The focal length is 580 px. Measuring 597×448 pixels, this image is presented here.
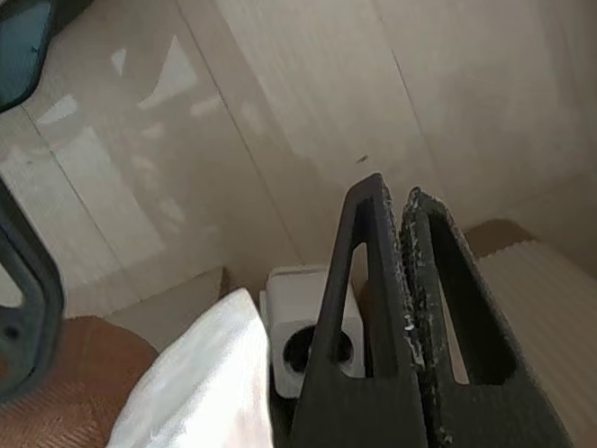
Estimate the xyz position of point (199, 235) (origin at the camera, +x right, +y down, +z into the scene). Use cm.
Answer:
(-12.0, 1.4, 74.3)

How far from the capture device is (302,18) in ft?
2.18

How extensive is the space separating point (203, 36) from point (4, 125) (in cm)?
24.7

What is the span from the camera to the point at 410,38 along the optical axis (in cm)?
67.8

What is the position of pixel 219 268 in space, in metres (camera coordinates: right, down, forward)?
(-0.098, 0.056, 0.756)

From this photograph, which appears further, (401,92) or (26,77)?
(401,92)

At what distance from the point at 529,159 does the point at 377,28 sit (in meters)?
0.26

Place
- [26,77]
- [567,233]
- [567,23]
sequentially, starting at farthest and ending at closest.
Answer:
1. [567,233]
2. [567,23]
3. [26,77]

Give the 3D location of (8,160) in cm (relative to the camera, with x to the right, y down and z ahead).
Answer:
(-33.0, -7.3, 70.5)

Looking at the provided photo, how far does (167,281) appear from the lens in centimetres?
76.1

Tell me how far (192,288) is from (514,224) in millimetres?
419

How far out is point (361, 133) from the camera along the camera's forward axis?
28.03 inches

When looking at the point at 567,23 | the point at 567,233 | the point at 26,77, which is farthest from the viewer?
the point at 567,233

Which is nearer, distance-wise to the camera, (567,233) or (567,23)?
(567,23)

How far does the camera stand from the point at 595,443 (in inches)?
10.71

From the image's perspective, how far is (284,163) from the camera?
0.72 m

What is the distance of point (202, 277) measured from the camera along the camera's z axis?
754 millimetres

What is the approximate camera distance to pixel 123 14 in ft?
2.16

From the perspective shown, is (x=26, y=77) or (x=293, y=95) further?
(x=293, y=95)

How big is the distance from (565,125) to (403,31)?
0.773ft

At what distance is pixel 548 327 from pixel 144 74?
50.9 cm

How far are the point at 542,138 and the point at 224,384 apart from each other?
2.014ft

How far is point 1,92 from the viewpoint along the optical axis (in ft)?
1.48
